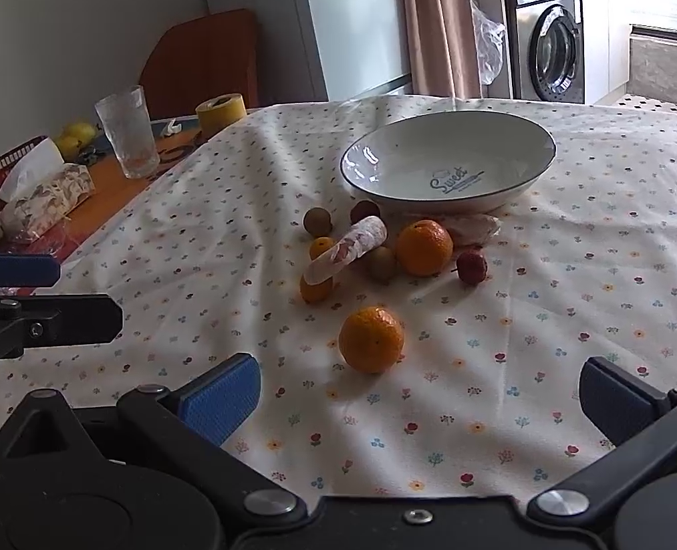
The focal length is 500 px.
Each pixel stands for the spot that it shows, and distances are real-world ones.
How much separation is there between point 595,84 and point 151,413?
8.516 ft

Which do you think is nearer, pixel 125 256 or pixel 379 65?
pixel 125 256

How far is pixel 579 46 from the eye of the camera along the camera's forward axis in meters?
1.874

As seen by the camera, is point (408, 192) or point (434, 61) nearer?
point (408, 192)

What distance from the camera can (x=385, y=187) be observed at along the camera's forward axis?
46.5 centimetres

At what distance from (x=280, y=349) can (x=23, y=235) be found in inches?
18.56

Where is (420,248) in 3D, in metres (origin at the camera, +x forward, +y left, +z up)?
(0.353, -0.059, 0.019)

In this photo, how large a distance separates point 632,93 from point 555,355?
2.818m

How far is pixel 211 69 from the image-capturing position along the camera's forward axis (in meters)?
1.275

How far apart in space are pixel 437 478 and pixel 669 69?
9.341ft

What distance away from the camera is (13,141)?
3.807ft

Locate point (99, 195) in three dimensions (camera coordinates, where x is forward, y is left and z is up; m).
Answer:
(0.673, 0.357, 0.109)

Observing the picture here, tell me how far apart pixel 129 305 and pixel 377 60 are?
43.34 inches

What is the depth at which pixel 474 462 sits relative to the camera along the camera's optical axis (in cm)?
23.5

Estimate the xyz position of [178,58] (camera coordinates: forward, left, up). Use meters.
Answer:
(1.326, 0.493, 0.623)

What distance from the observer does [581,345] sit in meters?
0.277

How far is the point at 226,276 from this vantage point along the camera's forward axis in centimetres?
42.6

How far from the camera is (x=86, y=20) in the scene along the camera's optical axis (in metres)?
1.182

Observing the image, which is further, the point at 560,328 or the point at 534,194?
the point at 534,194

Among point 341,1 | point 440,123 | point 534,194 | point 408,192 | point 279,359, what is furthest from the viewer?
point 341,1

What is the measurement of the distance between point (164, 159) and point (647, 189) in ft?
2.165

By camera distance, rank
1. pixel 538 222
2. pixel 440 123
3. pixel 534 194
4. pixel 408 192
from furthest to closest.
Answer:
pixel 440 123 → pixel 408 192 → pixel 534 194 → pixel 538 222

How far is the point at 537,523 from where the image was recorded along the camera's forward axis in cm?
5.3
